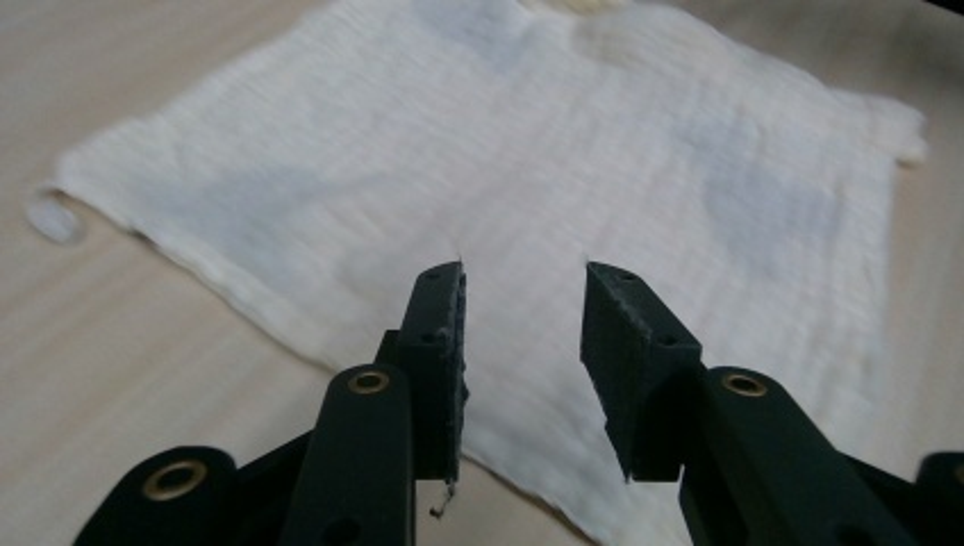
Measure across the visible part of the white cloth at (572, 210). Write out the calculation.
Physical size ≈ 29.7 cm
Edges: (289, 34), (878, 401)
Size in the image = √((878 - 289)² + (401 - 34)²) = 694 px
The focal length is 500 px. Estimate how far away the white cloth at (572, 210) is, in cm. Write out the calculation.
Depth = focal length · physical size / size in the image = 500 · 29.7 / 694 = 21.4 cm
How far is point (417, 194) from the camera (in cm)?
20.2
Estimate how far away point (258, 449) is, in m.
0.15
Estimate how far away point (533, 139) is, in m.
0.22
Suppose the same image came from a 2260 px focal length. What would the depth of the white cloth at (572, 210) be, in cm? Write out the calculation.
Depth = focal length · physical size / size in the image = 2260 · 29.7 / 694 = 96.7 cm
